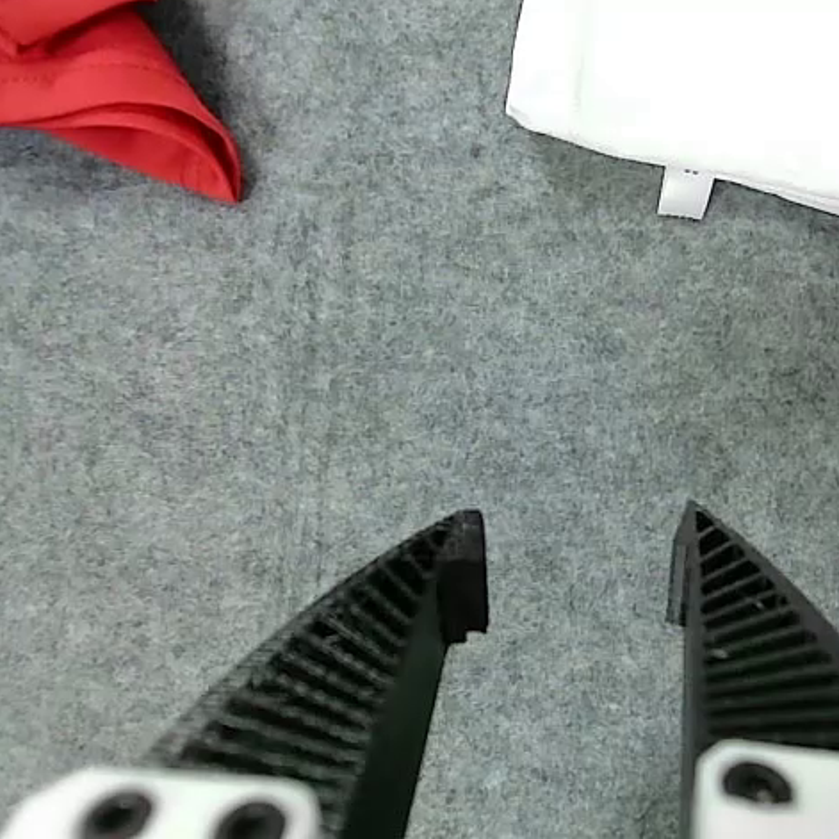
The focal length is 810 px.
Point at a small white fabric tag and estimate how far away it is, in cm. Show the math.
Location: (684, 191)
Edges: (661, 191), (709, 196)
Size in pixels = √((709 - 661)² + (196 - 191)²) = 48 px
True size ≈ 1.4 cm
Depth = focal length × true size / size in pixels = 810 × 1.4 / 48 = 23.6 cm
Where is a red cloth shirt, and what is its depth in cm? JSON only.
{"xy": [91, 72], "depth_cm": 22.4}
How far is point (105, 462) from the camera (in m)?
0.26
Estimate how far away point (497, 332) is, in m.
0.25
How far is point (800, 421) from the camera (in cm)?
24.4
